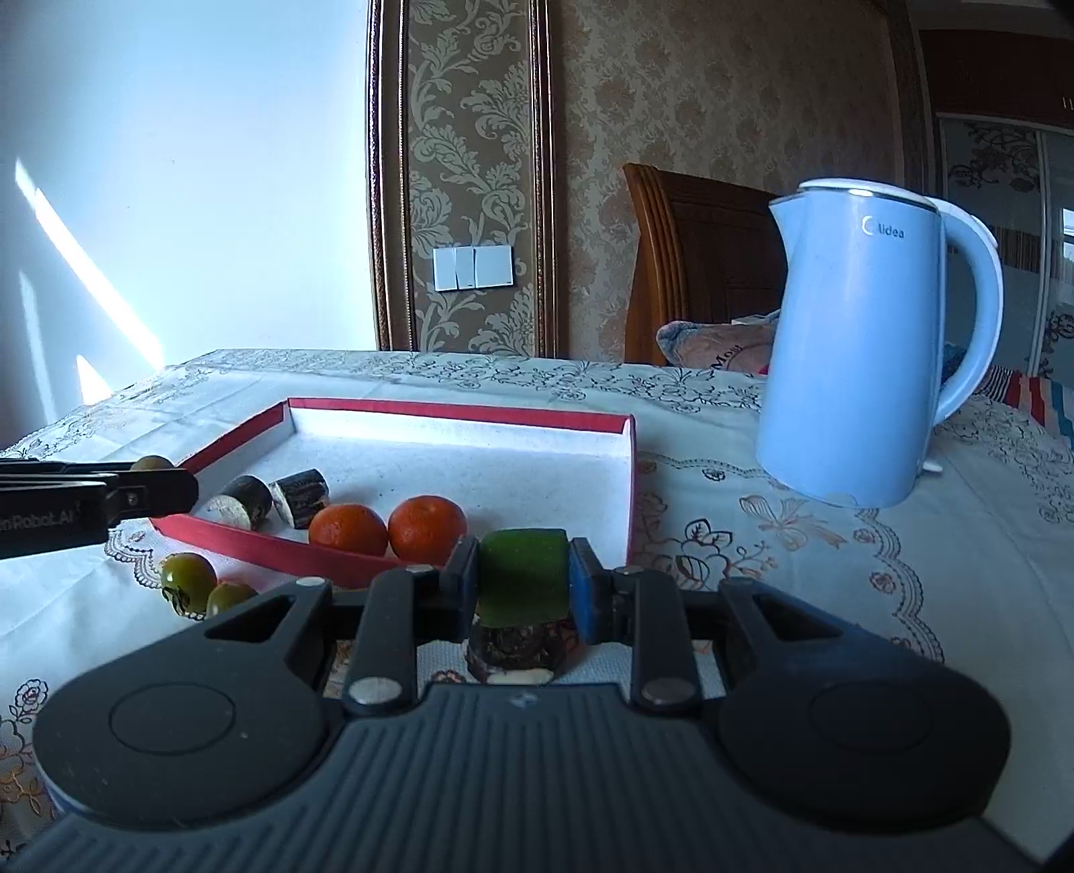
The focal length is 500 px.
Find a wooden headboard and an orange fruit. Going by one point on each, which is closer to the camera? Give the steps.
Wooden headboard: pixel (710, 246), depth ≈ 119.2 cm
Orange fruit: pixel (427, 526), depth ≈ 25.3 cm
Comparison: 25.3 < 119.2
Answer: orange fruit
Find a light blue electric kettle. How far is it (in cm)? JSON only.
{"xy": [856, 401], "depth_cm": 29.0}
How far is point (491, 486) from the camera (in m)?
0.342
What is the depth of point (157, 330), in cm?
82.5
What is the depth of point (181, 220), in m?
0.774
